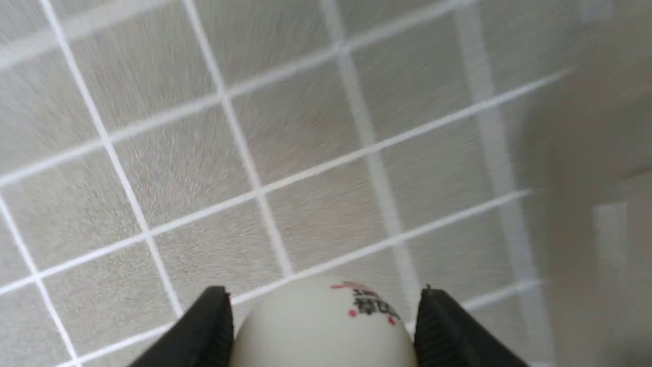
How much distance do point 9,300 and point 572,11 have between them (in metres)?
0.25

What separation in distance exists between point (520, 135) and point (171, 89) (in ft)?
0.45

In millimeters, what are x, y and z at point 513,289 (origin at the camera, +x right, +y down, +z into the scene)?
(81, 46, 231)

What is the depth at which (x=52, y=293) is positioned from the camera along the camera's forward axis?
211 mm

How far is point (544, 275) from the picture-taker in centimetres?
22.9

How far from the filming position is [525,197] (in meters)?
0.22

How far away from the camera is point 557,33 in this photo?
0.682ft

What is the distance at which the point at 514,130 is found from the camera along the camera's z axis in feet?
0.70

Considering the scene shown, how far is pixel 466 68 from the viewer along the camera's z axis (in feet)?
0.68

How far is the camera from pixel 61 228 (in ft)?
0.68

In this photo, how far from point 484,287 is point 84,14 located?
0.19m

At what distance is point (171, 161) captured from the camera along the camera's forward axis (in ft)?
0.67

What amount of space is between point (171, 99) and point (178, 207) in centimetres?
4.3

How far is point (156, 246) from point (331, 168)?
0.255 feet

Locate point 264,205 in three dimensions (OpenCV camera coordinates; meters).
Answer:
(-0.025, 0.009, 0.212)

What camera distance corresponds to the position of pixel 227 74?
0.20m

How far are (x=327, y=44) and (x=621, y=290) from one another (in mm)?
165

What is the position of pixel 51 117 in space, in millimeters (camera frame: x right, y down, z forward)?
(-103, -25, 197)
